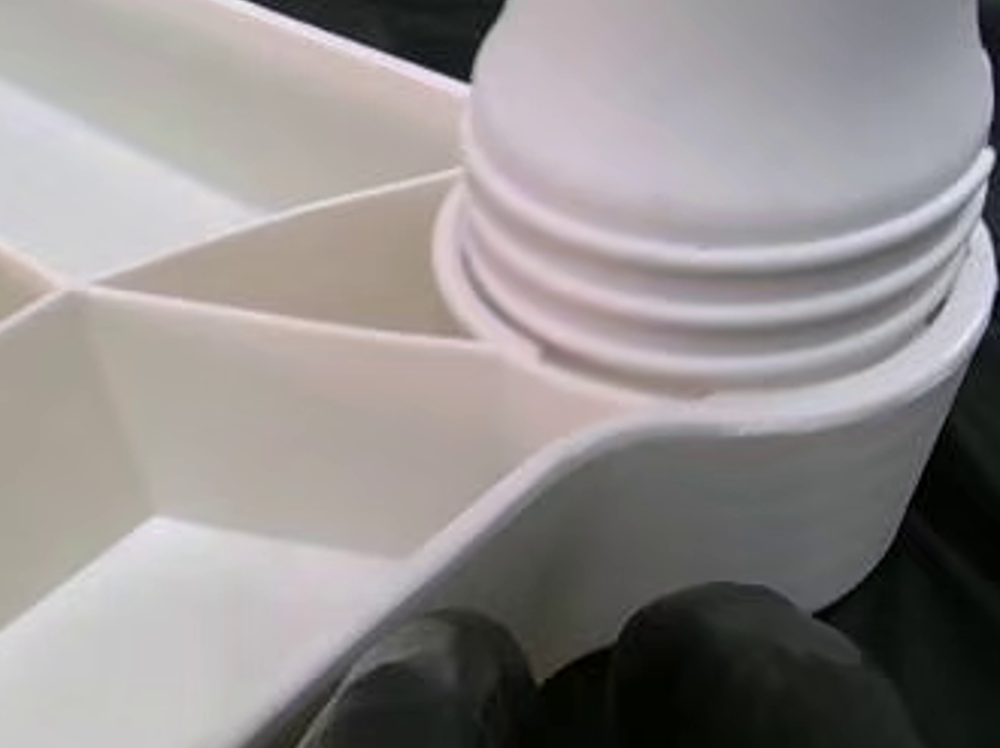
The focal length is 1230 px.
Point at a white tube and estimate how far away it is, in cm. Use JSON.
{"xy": [731, 110], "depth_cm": 9.4}
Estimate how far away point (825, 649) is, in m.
0.08
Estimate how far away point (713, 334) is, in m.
0.10
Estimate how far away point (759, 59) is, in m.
0.09
